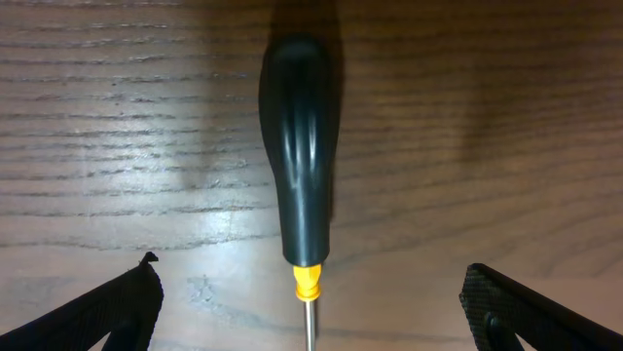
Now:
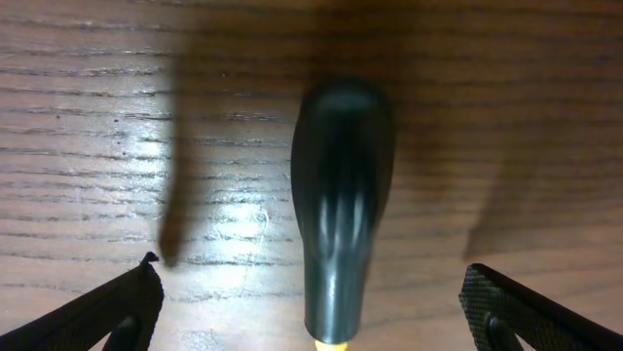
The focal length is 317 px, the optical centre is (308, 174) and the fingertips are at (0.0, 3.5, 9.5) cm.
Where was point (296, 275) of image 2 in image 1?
[274, 216]
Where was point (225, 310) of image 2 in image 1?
[215, 255]
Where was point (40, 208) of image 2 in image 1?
[50, 167]
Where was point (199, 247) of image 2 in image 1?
[188, 196]
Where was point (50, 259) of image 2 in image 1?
[59, 217]
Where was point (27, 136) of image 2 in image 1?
[38, 103]
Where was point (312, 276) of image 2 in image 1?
[283, 204]
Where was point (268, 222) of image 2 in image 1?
[246, 169]
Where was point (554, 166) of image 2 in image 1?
[474, 105]
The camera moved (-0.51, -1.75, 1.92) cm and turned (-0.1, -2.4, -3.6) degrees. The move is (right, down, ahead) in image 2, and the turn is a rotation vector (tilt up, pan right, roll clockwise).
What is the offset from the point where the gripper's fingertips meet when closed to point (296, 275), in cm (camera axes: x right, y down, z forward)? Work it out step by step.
In image 1: (274, 216)
Lens distortion: small
With the camera's turn undone = (274, 216) rotated by (0.1, 2.4, 3.6) degrees = (285, 213)
Disparity in y = 213 - 275 = -62 px
Pixels from centre = 213 - 174 = 39 px
Depth = (focal length · move down - pixels from centre · move ahead) / disparity = (317 · (-1.75) - 39 · 1.92) / (-62) = (-554.75 - 74.88) / (-62) = -629.63 / (-62) = 10.2 cm
Right of the camera = (x - centre x) · depth / focal length = (296 - 308) · 10.2 / 317 = -0.4 cm
Down from the camera = (y - centre y) · depth / focal length = (275 - 174) · 10.2 / 317 = 3.2 cm
From the fingertips = (right, down, depth) - fingertips = (-0.4, 3.2, 10.2) - (0.0, 3.5, 9.5) = (-0.4, -0.3, 0.7) cm
Would the fingertips close on that exact spot? maybe
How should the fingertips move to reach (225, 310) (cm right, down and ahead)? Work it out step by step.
In image 1: (215, 255)
Lens distortion: small
With the camera's turn undone = (215, 255) rotated by (0.1, 2.4, 3.6) degrees = (224, 248)
Disparity in y = 248 - 310 = -62 px
Pixels from centre = 248 - 174 = 74 px
Depth = (focal length · move down - pixels from centre · move ahead) / disparity = (317 · (-1.75) - 74 · 1.92) / (-62) = (-554.75 - 142.08) / (-62) = -696.83 / (-62) = 11.2 cm
Right of the camera = (x - centre x) · depth / focal length = (225 - 308) · 11.2 / 317 = -2.9 cm
Down from the camera = (y - centre y) · depth / focal length = (310 - 174) · 11.2 / 317 = 4.8 cm
From the fingertips = (right, down, depth) - fingertips = (-2.9, 4.8, 11.2) - (0.0, 3.5, 9.5) = (-2.9, 1.3, 1.7) cm
Would the fingertips close on that exact spot? no
